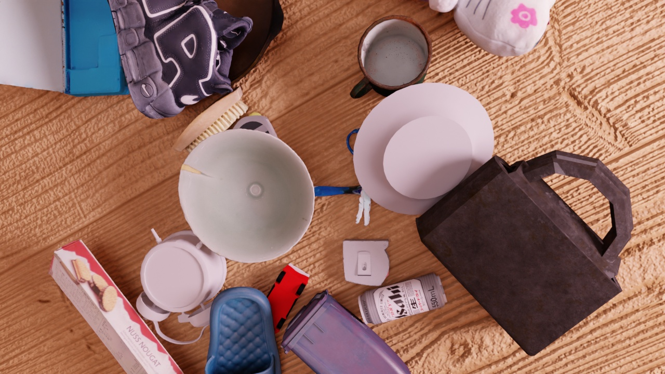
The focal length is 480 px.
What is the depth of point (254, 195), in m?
0.59
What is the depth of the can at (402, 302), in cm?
61.0
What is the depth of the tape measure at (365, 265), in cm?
62.7
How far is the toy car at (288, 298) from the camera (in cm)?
64.4
